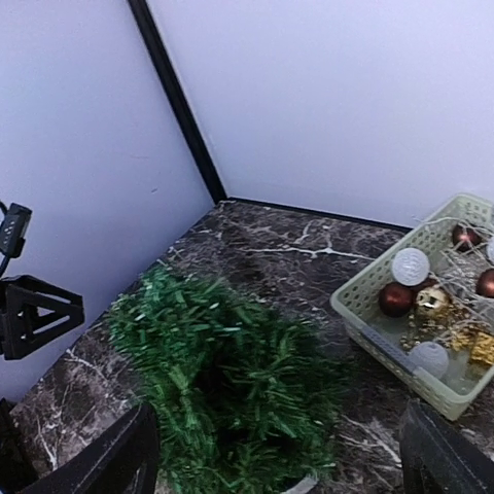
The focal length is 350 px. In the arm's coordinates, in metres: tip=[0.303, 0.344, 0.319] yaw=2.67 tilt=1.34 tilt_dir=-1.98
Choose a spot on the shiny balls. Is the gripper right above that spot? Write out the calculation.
Shiny balls: pixel (411, 266)
Spot straight below the gripper: below the image
Error right in the image ≈ 0.113 m
Error up in the image ≈ 0.279 m
Image right, in the arm's axes = (cos(yaw), sin(yaw)) = (cos(2.67), sin(2.67)) = (-0.891, 0.454)
Image up, in the arm's axes = (-sin(yaw), cos(yaw)) = (-0.454, -0.891)
Move = error right × image right + error up × image up = 0.113 × (-0.891, 0.454) + 0.279 × (-0.454, -0.891) = (-0.227, -0.197) m
New position = tip + move = (0.303, 0.344) + (-0.227, -0.197) = (0.076, 0.147) m
Length of the move = √((-0.227)² + (-0.197)²) = 0.301 m
Lined up (within 0.02 m)? 0.301 ≥ 0.02, so no
